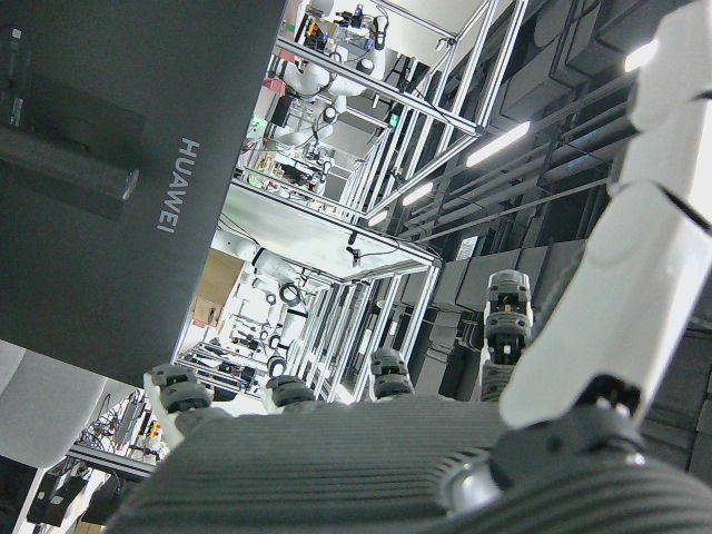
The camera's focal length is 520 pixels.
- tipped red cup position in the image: no tipped red cup in this image
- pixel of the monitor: [124, 168]
